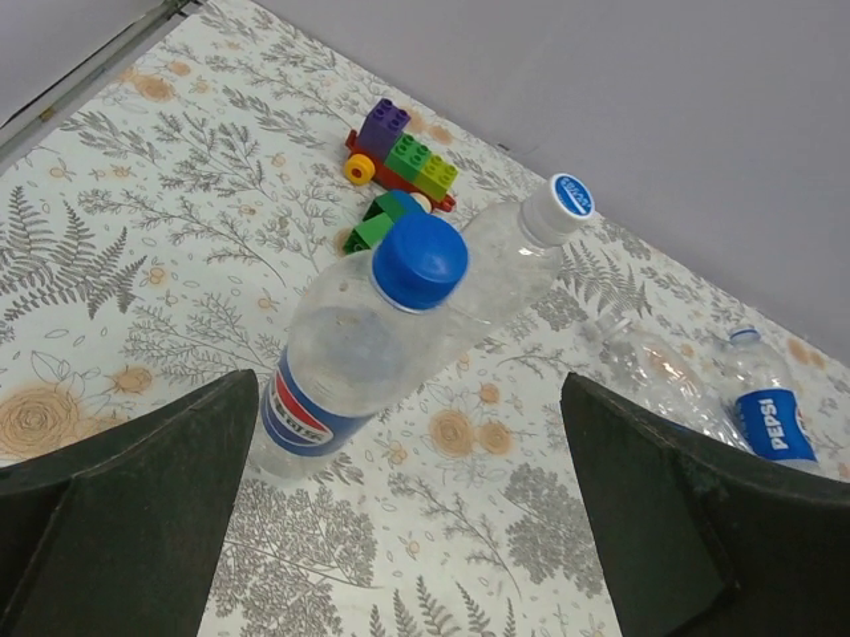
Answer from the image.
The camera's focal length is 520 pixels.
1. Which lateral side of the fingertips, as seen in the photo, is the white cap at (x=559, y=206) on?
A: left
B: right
B
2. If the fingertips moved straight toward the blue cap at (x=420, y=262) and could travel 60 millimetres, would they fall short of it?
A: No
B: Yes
A
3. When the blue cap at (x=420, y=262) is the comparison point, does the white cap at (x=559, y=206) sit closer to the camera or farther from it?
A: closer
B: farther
B
